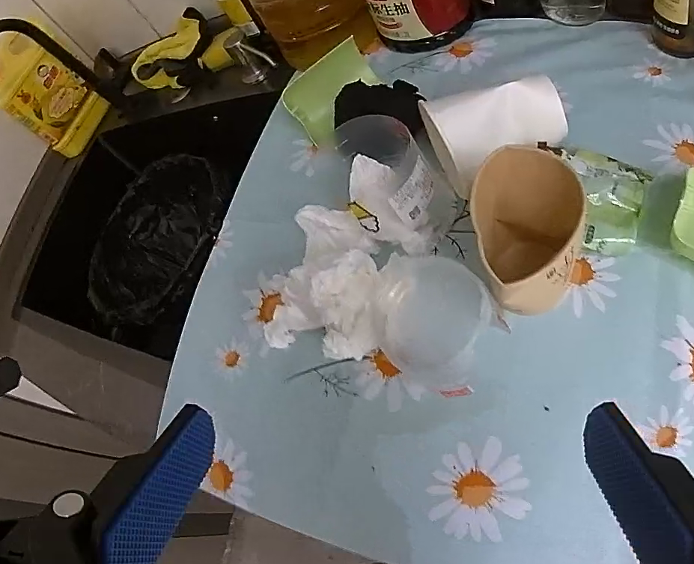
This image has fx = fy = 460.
tan paper cup position in the image: (525, 236)
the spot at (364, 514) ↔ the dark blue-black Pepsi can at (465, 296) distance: No dark blue-black Pepsi can in this image
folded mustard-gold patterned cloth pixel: No folded mustard-gold patterned cloth in view
the spot at (259, 216) or the spot at (471, 431) in front: The spot at (471, 431)
